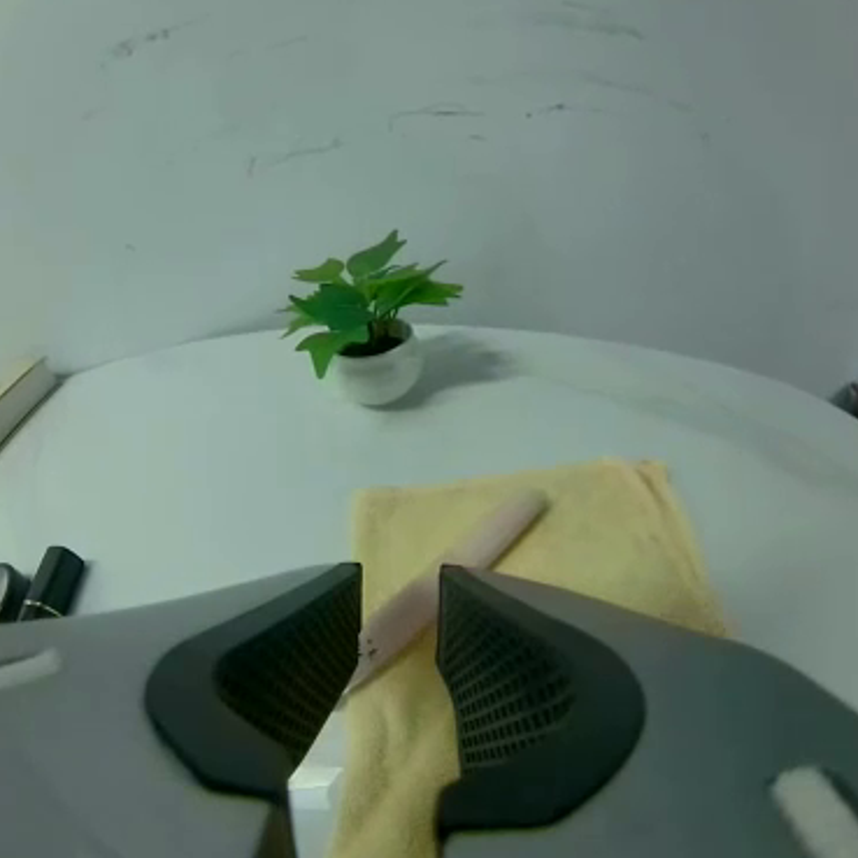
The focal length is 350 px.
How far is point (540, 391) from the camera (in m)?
0.23
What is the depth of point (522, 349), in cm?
26.8
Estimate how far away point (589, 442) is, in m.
0.19
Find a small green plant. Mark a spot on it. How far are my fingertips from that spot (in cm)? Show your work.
Where the fingertips would meet: at (385, 569), depth ≈ 10.7 cm
Small green plant: at (356, 301), depth ≈ 19.7 cm
Forward = object depth - fingertip depth = 19.7 - 10.7 = 9.0 cm
Right of the fingertips ≈ -2.2 cm
Down from the fingertips ≈ -11.3 cm
Straight-line distance = √(forward² + right² + down²) = √(9.0² + (-2.2)² + (-11.3)²) = 14.6 cm
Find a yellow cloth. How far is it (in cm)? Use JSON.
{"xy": [610, 535], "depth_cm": 13.6}
